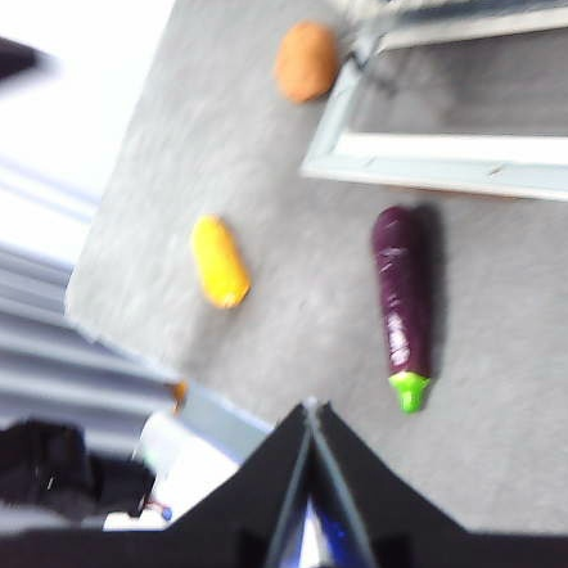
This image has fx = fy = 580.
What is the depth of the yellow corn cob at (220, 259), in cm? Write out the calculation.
Actual span ≈ 4.6 cm
Edge pixels: (198, 269), (237, 253)
Span in pixels = √((237 - 198)² + (269 - 253)²) = 42 px
Distance from the camera = focal length · actual span / span in pixels = 580 · 4.6 / 42 = 63.5 cm
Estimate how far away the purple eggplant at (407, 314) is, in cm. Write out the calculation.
Actual span ≈ 16.3 cm
Edge pixels: (394, 207), (419, 407)
Span in pixels = √((419 - 394)² + (407 - 207)²) = 202 px
Distance from the camera = focal length · actual span / span in pixels = 580 · 16.3 / 202 = 46.8 cm
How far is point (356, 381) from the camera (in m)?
0.49
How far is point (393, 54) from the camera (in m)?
0.58
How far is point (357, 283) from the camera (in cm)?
52.2
